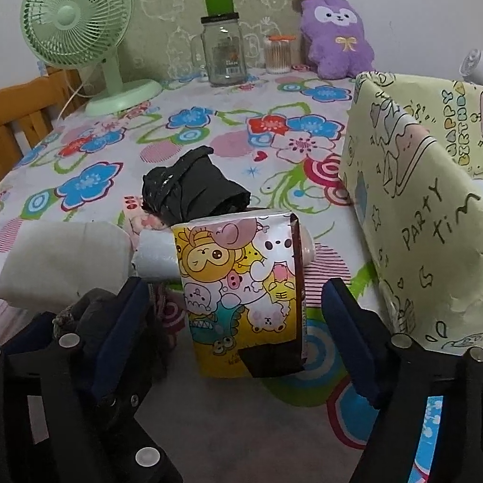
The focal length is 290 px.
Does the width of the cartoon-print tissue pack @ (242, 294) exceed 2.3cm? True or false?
true
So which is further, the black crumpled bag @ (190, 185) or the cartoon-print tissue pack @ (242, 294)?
the black crumpled bag
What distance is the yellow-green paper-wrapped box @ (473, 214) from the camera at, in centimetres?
~6.5cm
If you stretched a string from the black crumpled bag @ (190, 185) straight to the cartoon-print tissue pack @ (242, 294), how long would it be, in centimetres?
~8.5cm
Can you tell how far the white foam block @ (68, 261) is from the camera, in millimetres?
~154mm
